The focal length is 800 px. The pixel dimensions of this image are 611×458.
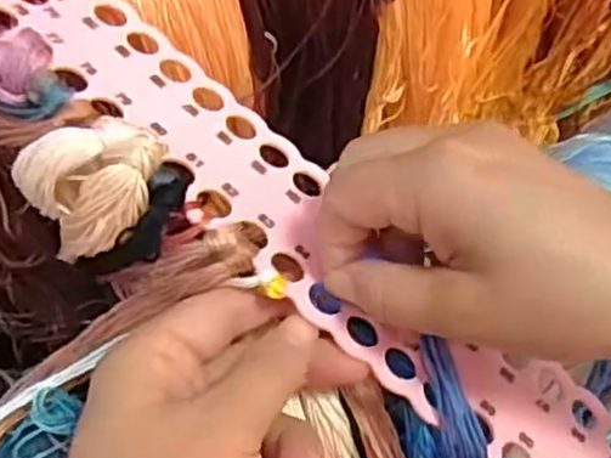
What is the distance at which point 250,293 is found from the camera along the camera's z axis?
255 mm

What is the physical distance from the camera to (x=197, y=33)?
31.6 centimetres

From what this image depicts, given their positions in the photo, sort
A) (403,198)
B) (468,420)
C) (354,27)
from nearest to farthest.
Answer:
(403,198) < (468,420) < (354,27)

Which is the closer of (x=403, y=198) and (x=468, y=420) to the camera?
(x=403, y=198)

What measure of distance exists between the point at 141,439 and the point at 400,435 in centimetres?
10.3

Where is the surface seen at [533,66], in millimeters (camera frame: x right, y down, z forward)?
(135, -96, 466)

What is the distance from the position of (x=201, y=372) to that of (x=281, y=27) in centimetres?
16.4

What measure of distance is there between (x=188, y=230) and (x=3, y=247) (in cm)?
14.6

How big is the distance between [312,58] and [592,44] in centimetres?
20.4

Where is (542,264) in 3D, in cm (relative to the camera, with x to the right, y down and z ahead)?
(6.1, 0.9, 20.5)

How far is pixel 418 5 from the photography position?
364 mm

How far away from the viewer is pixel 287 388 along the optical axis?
234 mm

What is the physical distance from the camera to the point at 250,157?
28.0 cm

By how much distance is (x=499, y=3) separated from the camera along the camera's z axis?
0.401 m

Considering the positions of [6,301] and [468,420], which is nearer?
[468,420]

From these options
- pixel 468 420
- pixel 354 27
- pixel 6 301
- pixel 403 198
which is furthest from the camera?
pixel 6 301

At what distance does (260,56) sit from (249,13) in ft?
0.078

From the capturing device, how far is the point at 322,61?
1.173ft

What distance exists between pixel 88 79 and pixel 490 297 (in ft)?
0.491

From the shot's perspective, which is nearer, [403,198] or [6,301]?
[403,198]

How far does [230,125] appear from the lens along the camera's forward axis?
28.4cm

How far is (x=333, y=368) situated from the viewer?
252 millimetres

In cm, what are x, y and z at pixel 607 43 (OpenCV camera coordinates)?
(18.1, -11.1, 46.9)
